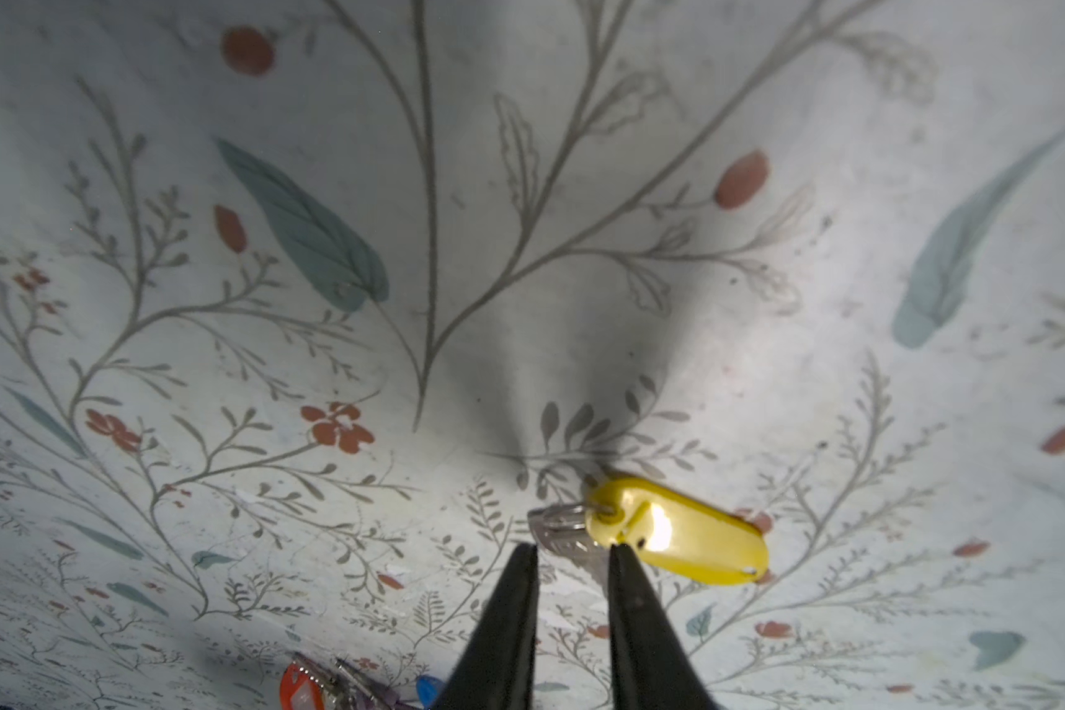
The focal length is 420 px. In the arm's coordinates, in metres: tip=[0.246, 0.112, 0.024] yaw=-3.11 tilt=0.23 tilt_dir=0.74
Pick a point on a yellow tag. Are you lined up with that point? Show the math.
Yellow tag: at (664, 532)
Spot straight below the gripper: (579, 508)
Error right in the picture ≈ 0.021 m
Error up in the picture ≈ -0.002 m
Picture right, in the arm's axes = (cos(yaw), sin(yaw)) = (cos(-3.11), sin(-3.11)) = (-1.000, -0.032)
Picture up, in the arm's axes = (-sin(yaw), cos(yaw)) = (0.032, -1.000)
Move = error right · picture right + error up · picture up = 0.021 · (-1.000, -0.032) + (-0.002) · (0.032, -1.000) = (-0.021, 0.001) m
Goal = tip + move = (0.246, 0.112) + (-0.021, 0.001) = (0.225, 0.113) m
Length of the move = √((-0.021)² + 0.001²) = 0.021 m
Lined up (within 0.02 m)? 0.021 ≥ 0.02, so no
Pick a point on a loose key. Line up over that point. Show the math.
Loose key: at (560, 537)
Spot straight below the gripper: (579, 508)
Error right in the picture ≈ -0.006 m
Error up in the picture ≈ -0.017 m
Picture right, in the arm's axes = (cos(yaw), sin(yaw)) = (cos(-3.11), sin(-3.11)) = (-1.000, -0.032)
Picture up, in the arm's axes = (-sin(yaw), cos(yaw)) = (0.032, -1.000)
Move = error right · picture right + error up · picture up = -0.006 · (-1.000, -0.032) + (-0.017) · (0.032, -1.000) = (0.005, 0.017) m
Goal = tip + move = (0.246, 0.112) + (0.005, 0.017) = (0.251, 0.129) m
Length of the move = √(0.005² + 0.017²) = 0.018 m
Already lined up (within 0.02 m)? 0.018 < 0.02, so yes
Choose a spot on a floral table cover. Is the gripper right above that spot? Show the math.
Floral table cover: at (644, 62)
Spot straight below the gripper: (579, 508)
Error right in the picture ≈ 0.007 m
Error up in the picture ≈ 0.091 m
Picture right, in the arm's axes = (cos(yaw), sin(yaw)) = (cos(-3.11), sin(-3.11)) = (-1.000, -0.032)
Picture up, in the arm's axes = (-sin(yaw), cos(yaw)) = (0.032, -1.000)
Move = error right · picture right + error up · picture up = 0.007 · (-1.000, -0.032) + 0.091 · (0.032, -1.000) = (-0.004, -0.091) m
Goal = tip + move = (0.246, 0.112) + (-0.004, -0.091) = (0.242, 0.021) m
Length of the move = √((-0.004)² + (-0.091)²) = 0.091 m
Lined up (within 0.02 m)? 0.091 ≥ 0.02, so no
